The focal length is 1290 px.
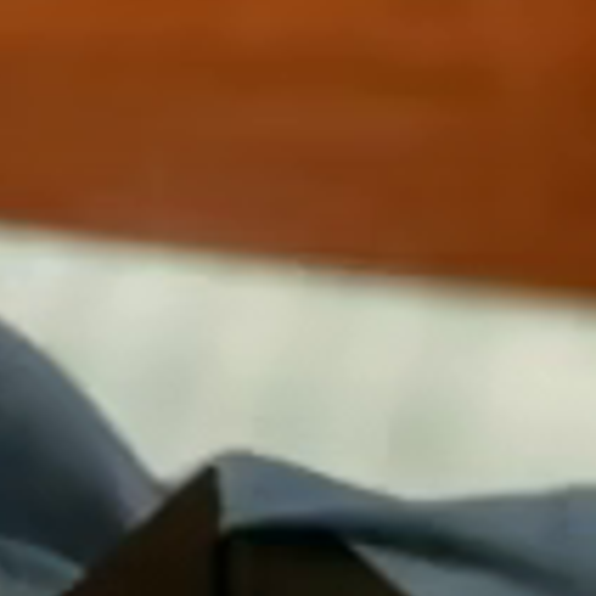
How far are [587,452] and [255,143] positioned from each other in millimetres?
255

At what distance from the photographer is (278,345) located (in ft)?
2.368

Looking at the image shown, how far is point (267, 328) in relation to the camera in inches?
28.68

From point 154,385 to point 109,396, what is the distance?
2.8 cm

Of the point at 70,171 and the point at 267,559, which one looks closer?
the point at 267,559

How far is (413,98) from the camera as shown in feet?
2.371

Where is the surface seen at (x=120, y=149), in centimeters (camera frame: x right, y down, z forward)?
(-10.7, -9.0, 77.4)

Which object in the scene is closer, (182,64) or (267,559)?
(267,559)

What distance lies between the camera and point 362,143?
2.383 feet

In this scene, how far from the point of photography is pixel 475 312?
0.697 m

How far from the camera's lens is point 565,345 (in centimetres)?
67.3

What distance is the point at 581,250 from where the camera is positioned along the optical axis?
0.676 metres

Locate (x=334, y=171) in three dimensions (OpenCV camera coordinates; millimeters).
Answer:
(20, -72, 729)

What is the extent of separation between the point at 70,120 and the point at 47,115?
0.017 meters

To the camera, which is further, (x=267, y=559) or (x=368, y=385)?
(x=368, y=385)

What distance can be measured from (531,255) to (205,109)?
0.213m

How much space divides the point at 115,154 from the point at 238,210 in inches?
3.56

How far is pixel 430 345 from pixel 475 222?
0.071 m

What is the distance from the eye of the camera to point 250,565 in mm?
163

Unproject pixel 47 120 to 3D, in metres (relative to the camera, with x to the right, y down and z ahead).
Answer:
(-0.156, -0.110, 0.792)

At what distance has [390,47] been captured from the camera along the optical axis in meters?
0.734
